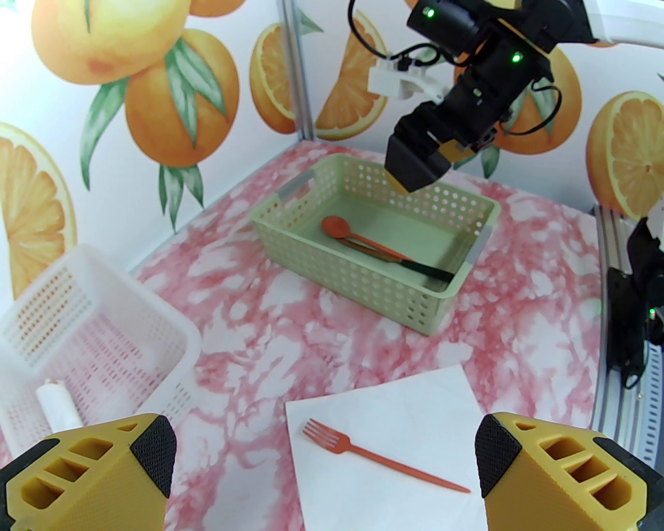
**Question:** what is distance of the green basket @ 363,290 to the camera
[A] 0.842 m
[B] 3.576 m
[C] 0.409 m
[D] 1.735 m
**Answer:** [C] 0.409 m

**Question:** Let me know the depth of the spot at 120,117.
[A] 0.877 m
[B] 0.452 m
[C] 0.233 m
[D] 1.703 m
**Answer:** [B] 0.452 m

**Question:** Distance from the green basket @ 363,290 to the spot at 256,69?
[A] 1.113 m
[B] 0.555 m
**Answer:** [B] 0.555 m

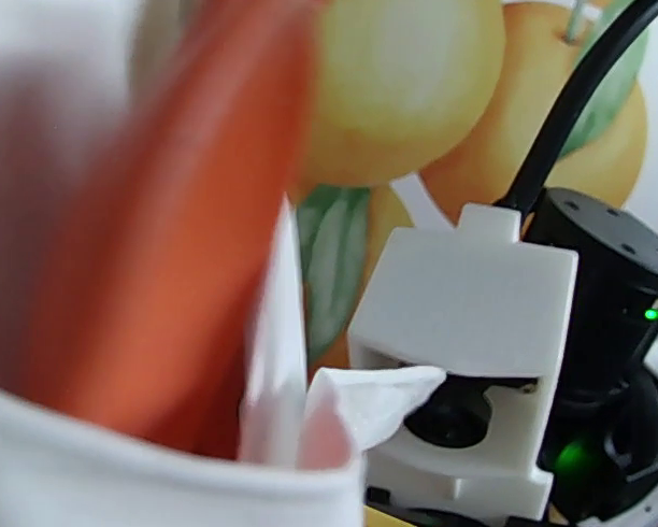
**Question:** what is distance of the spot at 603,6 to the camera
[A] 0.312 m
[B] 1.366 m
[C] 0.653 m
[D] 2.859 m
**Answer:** [C] 0.653 m

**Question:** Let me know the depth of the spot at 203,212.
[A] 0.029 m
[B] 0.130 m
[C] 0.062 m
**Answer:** [C] 0.062 m

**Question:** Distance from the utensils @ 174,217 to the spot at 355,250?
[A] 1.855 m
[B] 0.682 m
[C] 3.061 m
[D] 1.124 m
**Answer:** [B] 0.682 m

